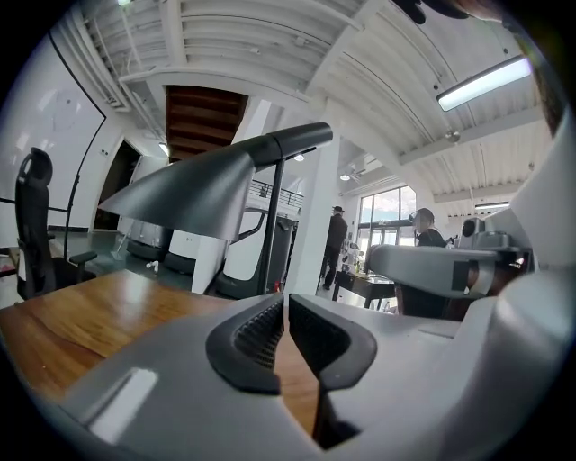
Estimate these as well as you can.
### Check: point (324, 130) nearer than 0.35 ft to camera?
no

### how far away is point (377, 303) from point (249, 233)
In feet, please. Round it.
7 ft

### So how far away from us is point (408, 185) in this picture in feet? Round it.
7 ft

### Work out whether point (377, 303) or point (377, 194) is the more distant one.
point (377, 194)

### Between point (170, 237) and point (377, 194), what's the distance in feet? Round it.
29 ft

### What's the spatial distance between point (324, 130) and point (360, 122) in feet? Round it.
7 ft

